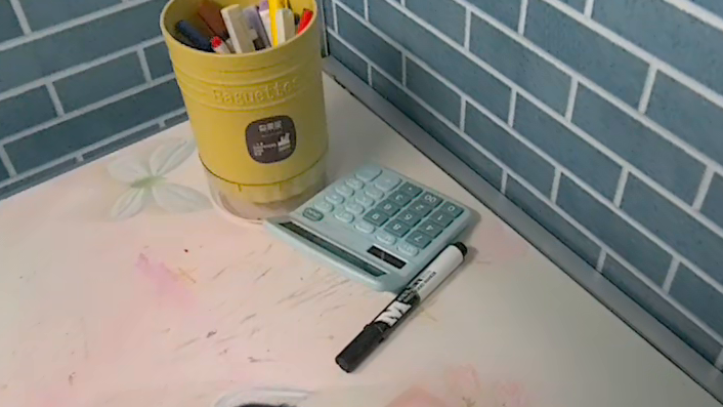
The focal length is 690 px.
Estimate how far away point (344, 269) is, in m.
0.557
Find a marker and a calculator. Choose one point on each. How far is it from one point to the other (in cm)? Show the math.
Marker: pixel (450, 259), depth ≈ 57.0 cm
Calculator: pixel (375, 226), depth ≈ 58.6 cm
Gap across the image ≈ 6.9 cm
Depth gap = 58.6 − 57.0 = 1.6 cm
Distance = √(gap across the image² + depth gap²) = √(6.9² + 1.6²) = 7.1 cm
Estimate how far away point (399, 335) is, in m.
0.548
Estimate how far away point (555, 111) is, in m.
0.556
